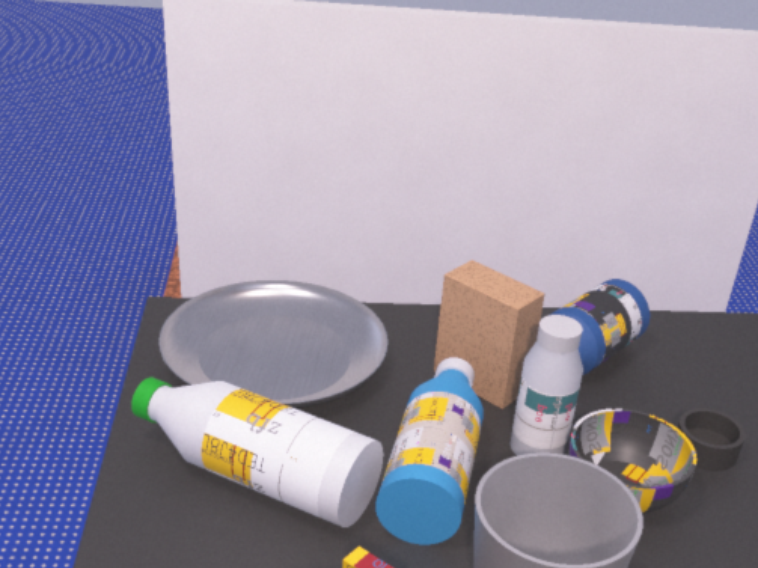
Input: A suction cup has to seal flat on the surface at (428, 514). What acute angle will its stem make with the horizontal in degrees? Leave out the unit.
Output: 0
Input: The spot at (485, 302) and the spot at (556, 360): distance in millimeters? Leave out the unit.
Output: 90
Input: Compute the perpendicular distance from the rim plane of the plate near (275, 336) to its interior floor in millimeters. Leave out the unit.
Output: 18
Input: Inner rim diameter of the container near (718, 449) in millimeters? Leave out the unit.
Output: 42
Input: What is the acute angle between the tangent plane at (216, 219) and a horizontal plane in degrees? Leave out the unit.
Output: 90
